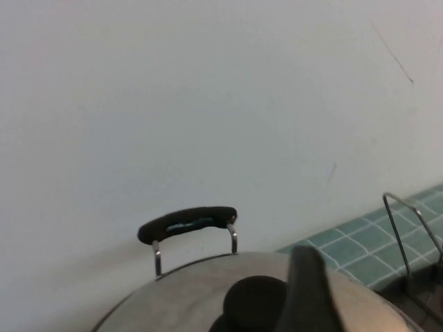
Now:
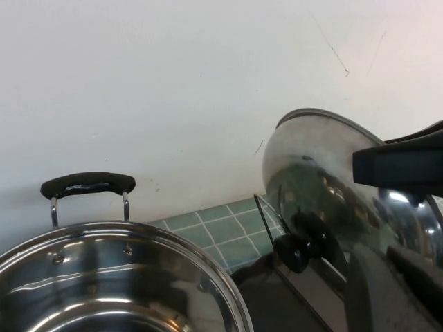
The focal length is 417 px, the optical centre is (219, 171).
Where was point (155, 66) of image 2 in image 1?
[230, 95]
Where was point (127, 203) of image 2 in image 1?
[235, 235]
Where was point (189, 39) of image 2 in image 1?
[261, 63]
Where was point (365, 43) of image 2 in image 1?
[425, 50]
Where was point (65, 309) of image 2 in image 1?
out of view
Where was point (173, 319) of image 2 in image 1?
out of view
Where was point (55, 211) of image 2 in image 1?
[159, 255]
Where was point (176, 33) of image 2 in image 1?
[249, 58]
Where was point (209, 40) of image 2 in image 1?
[280, 62]
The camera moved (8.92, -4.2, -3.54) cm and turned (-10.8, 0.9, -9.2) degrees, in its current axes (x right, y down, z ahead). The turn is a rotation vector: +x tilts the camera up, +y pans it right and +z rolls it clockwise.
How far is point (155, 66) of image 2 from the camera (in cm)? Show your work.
Same point in image 1: (230, 95)
Lens distortion: small
With the camera's turn undone = (230, 95) rotated by (10.8, -0.9, 9.2) degrees = (243, 13)
Parallax in x = 243 - 155 = 88 px
Pixels from centre = 243 - 219 = 24 px
Depth = (focal length * move right - pixels from centre * move ahead) / parallax = (417 * 8.92 - 24 * (-3.54)) / 88 = (3719.64 - (-84.96)) / 88 = 3804.6 / 88 = 43.2 cm
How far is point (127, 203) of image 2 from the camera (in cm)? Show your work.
Same point in image 1: (235, 235)
Lens distortion: small
With the camera's turn undone = (235, 235) rotated by (10.8, -0.9, 9.2) degrees = (224, 157)
Parallax in x = 224 - 127 = 97 px
Pixels from centre = 224 - 219 = 5 px
Depth = (focal length * move right - pixels from centre * move ahead) / parallax = (417 * 8.92 - 5 * (-3.54)) / 97 = (3719.64 - (-17.7)) / 97 = 3737.34 / 97 = 38.5 cm
